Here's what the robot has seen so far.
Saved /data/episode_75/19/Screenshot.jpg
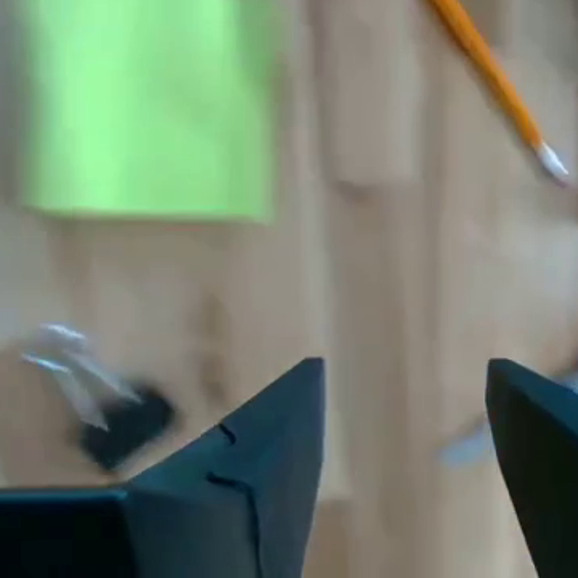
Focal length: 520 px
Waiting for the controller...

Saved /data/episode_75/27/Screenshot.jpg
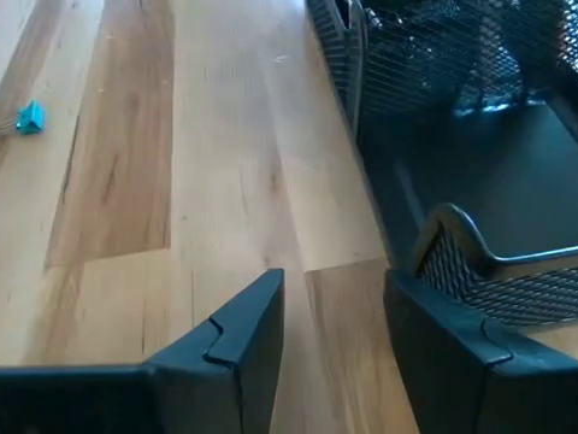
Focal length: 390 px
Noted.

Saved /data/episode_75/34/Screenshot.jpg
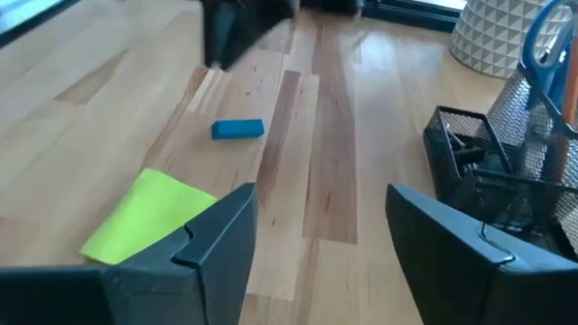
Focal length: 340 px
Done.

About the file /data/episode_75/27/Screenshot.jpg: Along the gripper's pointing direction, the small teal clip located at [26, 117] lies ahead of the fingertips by 8.0 cm.
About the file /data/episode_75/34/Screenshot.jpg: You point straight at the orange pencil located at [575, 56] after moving 16.9 cm to the right and 3.0 cm up.
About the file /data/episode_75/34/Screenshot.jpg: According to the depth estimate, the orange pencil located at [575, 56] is 21.3 cm from the camera.
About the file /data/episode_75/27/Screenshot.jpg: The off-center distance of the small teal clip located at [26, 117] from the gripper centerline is 13.3 cm to the left.
